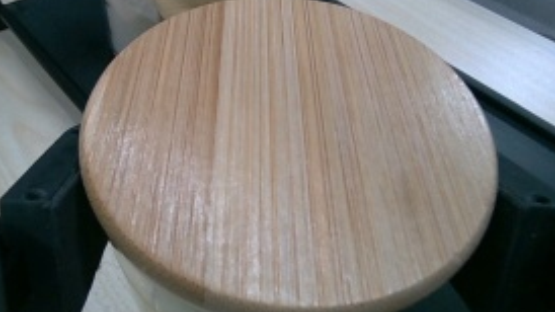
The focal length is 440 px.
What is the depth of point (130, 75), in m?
0.085
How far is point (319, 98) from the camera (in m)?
0.080
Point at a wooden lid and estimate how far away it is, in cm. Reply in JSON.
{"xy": [286, 150], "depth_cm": 7.2}
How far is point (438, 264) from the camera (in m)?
0.060
